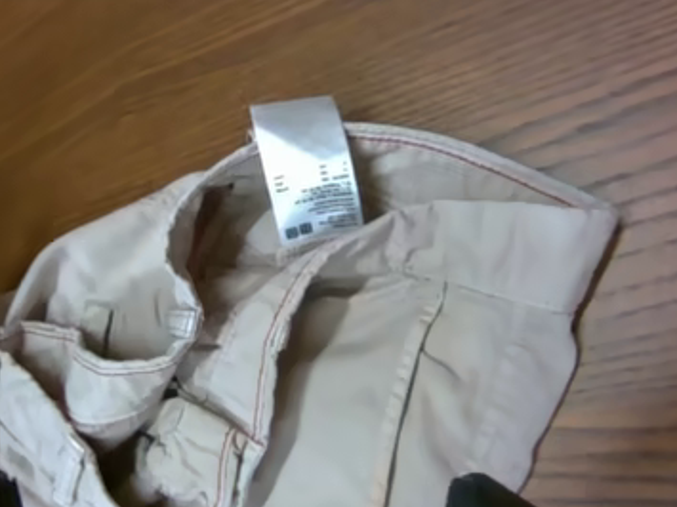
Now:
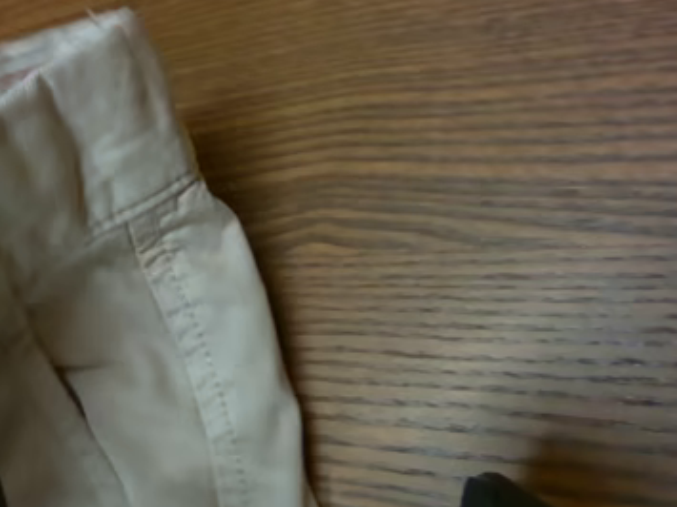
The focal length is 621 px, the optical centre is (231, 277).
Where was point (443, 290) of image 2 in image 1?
[173, 116]
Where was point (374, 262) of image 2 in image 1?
[148, 115]
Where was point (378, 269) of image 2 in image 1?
[150, 117]
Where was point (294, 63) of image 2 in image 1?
[101, 37]
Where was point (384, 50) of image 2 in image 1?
[133, 19]
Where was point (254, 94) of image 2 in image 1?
[89, 58]
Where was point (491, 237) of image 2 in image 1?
[184, 87]
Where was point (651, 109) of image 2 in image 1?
[225, 14]
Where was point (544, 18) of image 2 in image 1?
out of view
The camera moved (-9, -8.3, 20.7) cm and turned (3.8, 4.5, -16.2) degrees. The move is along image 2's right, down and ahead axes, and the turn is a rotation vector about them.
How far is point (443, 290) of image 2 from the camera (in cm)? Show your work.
Match in image 1: (173, 116)
Lens distortion: small
With the camera's turn undone = (173, 116) rotated by (-3.8, -4.5, 16.2) degrees = (167, 141)
Disparity in x = 167 - 443 = -276 px
Pixels from centre = 167 - 231 = -64 px
Depth = (focal length × move right - pixels from centre × move ahead) / disparity = (621 × (-9) - (-64) × 20.7) / (-276) = (-5589 - (-1324.8)) / (-276) = -4264.2 / (-276) = 15.4 cm
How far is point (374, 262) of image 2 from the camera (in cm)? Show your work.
Match in image 1: (148, 115)
Lens distortion: small
With the camera's turn undone = (148, 115) rotated by (-3.8, -4.5, 16.2) degrees = (143, 133)
Disparity in x = 143 - 374 = -231 px
Pixels from centre = 143 - 231 = -88 px
Depth = (focal length × move right - pixels from centre × move ahead) / disparity = (621 × (-9) - (-88) × 20.7) / (-231) = (-5589 - (-1821.6)) / (-231) = -3767.4 / (-231) = 16.3 cm
